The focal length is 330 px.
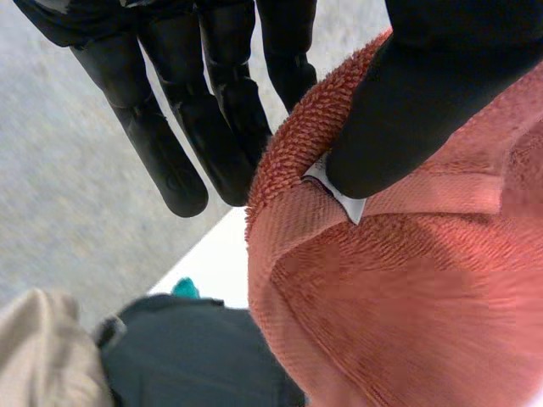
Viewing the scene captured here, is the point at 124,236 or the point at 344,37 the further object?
the point at 344,37

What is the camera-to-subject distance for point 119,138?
602mm

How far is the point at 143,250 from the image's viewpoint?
2.130 feet

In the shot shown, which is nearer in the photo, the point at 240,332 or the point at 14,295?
the point at 240,332

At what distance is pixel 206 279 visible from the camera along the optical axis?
537mm

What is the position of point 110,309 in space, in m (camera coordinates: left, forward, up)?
(0.311, 0.637, -0.198)

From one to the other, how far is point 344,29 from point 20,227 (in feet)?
2.56

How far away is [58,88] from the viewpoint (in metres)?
0.55

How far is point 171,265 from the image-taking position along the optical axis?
2.220 feet

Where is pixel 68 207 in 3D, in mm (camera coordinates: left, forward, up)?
(359, 582, -2)

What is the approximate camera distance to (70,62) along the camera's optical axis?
55.4 centimetres

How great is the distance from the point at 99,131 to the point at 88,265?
0.810 ft

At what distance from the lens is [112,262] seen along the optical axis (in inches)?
24.67

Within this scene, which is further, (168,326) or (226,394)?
(168,326)

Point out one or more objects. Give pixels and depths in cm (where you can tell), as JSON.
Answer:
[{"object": "orange towel", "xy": [407, 297]}, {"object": "dark garment", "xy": [195, 356], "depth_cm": 26.2}]

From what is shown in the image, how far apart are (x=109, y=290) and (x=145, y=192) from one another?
0.20m

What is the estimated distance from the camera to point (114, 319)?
337 millimetres

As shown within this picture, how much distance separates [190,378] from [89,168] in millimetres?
475
